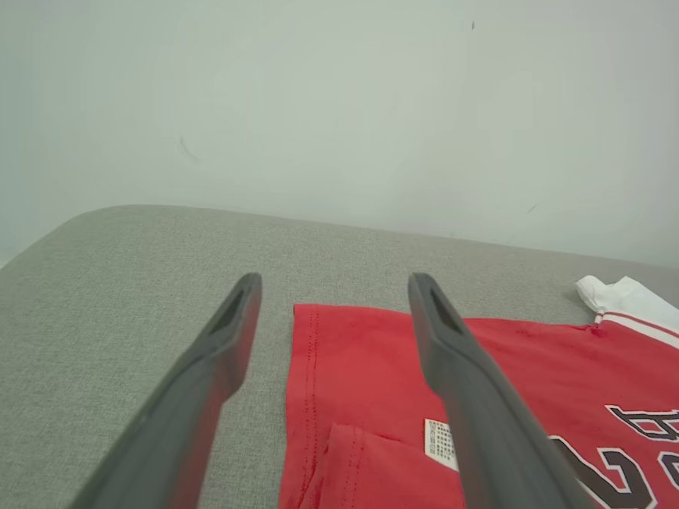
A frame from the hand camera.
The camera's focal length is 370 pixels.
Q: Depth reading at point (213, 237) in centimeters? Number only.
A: 38.0
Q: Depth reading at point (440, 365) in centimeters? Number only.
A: 7.8
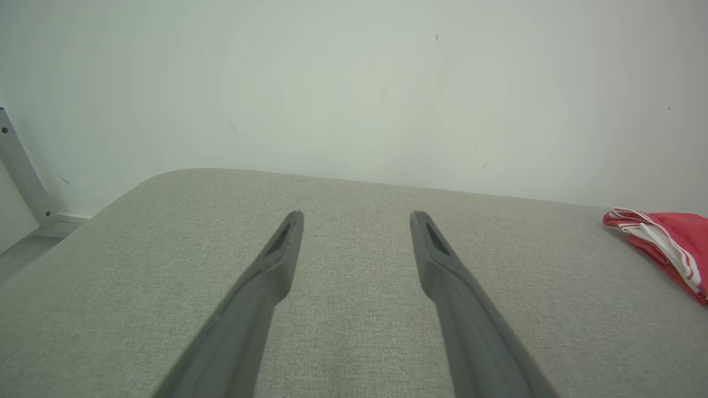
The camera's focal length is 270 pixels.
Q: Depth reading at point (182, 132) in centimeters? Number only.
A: 57.2
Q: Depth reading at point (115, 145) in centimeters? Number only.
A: 58.5
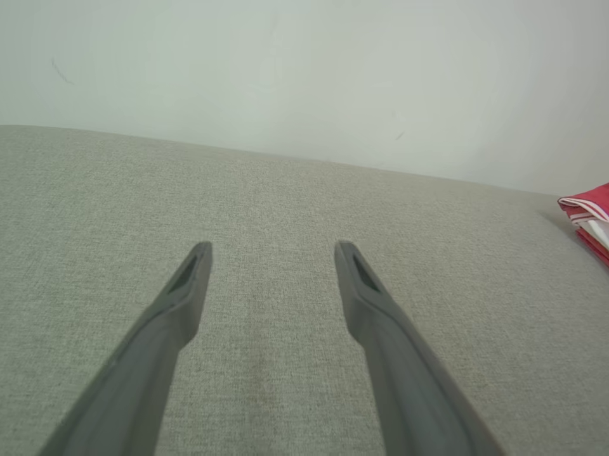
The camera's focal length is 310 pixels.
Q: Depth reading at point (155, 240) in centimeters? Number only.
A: 20.8
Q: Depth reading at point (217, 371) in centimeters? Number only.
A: 15.5
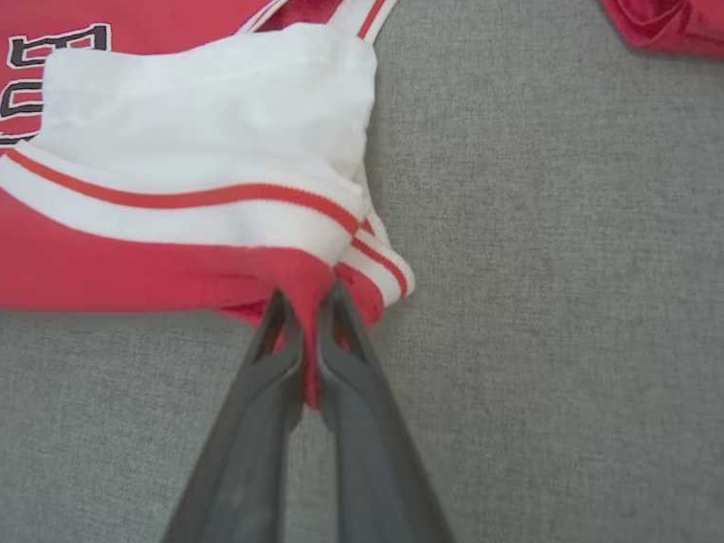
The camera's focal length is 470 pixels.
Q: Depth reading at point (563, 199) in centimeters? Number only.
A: 15.0
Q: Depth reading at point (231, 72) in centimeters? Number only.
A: 16.6
